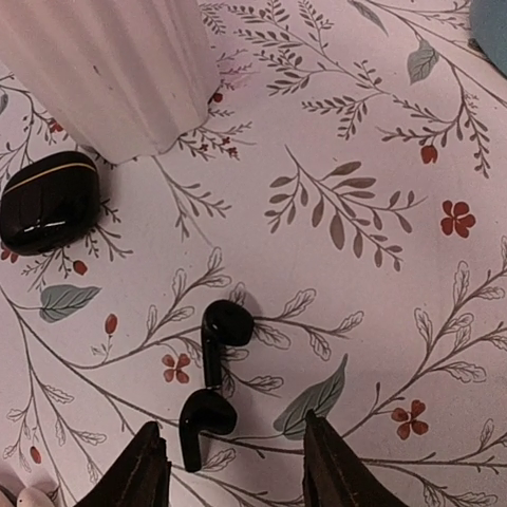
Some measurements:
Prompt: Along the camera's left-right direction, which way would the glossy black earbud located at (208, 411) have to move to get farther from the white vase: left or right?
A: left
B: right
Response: B

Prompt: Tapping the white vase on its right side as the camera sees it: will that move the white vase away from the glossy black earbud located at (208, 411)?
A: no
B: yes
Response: B

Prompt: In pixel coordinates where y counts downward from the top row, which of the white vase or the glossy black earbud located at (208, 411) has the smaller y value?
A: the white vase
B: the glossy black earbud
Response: A

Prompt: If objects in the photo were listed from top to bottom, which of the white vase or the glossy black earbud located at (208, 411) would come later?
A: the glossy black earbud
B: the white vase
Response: A

